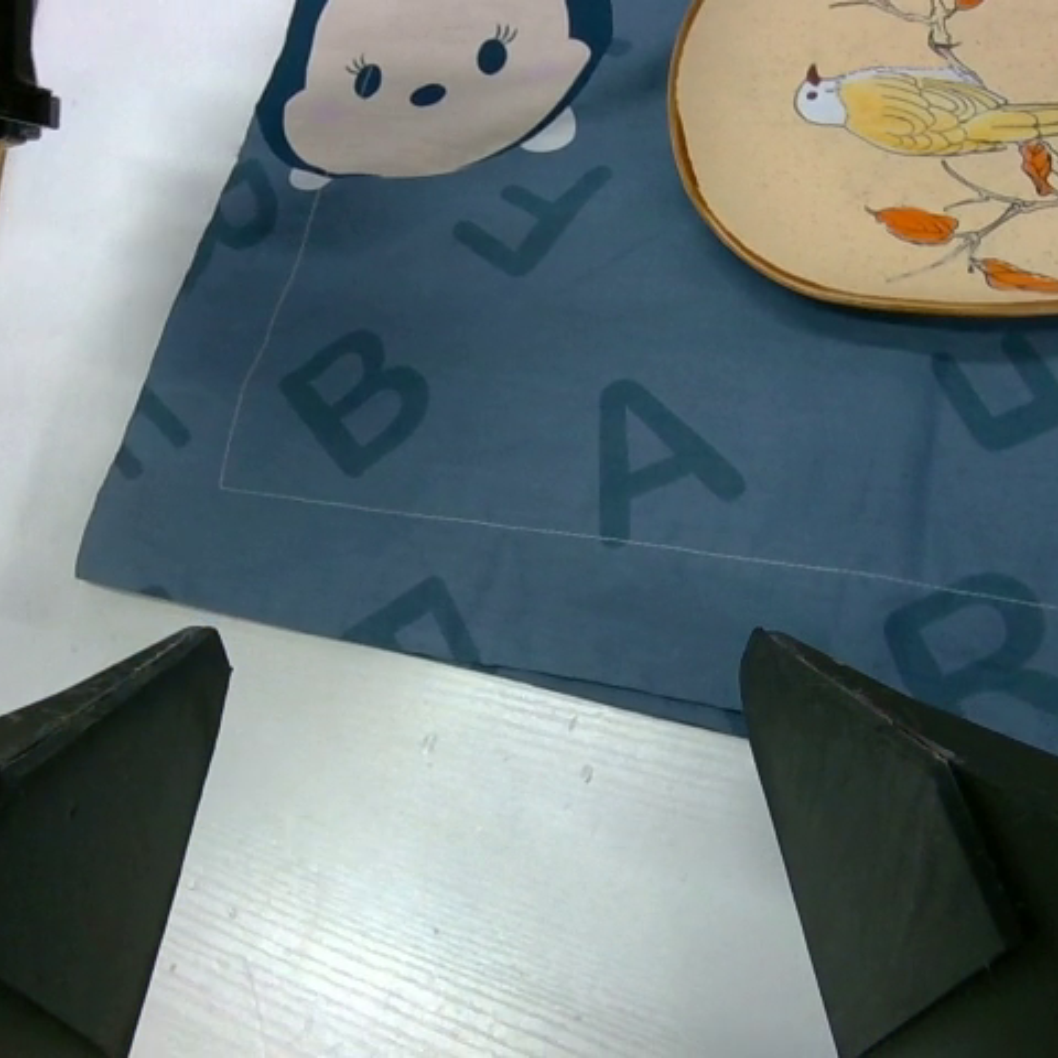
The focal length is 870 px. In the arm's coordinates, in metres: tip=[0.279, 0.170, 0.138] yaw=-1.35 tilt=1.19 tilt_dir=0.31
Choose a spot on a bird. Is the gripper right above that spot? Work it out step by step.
Bird: at (909, 111)
Spot straight below the gripper: (585, 726)
Gap right in the image ~ 0.126 m
Gap up in the image ~ 0.208 m
Image right, in the arm's axes = (cos(yaw), sin(yaw)) = (cos(-1.35), sin(-1.35)) = (0.219, -0.976)
Image up, in the arm's axes = (-sin(yaw), cos(yaw)) = (0.976, 0.219)
Move = gap right * image right + gap up * image up = 0.126 * (0.219, -0.976) + 0.208 * (0.976, 0.219) = (0.231, -0.077) m
New position = tip + move = (0.279, 0.170) + (0.231, -0.077) = (0.510, 0.093) m
Length of the move = sqrt(0.231**2 + (-0.077)**2) = 0.243 m
Lined up (within 0.02 m)? 0.243 >= 0.02, so no
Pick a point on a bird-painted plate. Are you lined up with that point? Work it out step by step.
Bird-painted plate: at (913, 155)
Spot straight below the gripper: (585, 726)
Gap right in the image ~ 0.124 m
Gap up in the image ~ 0.188 m
Image right, in the arm's axes = (cos(yaw), sin(yaw)) = (cos(-1.35), sin(-1.35)) = (0.219, -0.976)
Image up, in the arm's axes = (-sin(yaw), cos(yaw)) = (0.976, 0.219)
Move = gap right * image right + gap up * image up = 0.124 * (0.219, -0.976) + 0.188 * (0.976, 0.219) = (0.211, -0.080) m
New position = tip + move = (0.279, 0.170) + (0.211, -0.080) = (0.490, 0.090) m
Length of the move = sqrt(0.211**2 + (-0.080)**2) = 0.226 m
Lined up (within 0.02 m)? 0.226 >= 0.02, so no
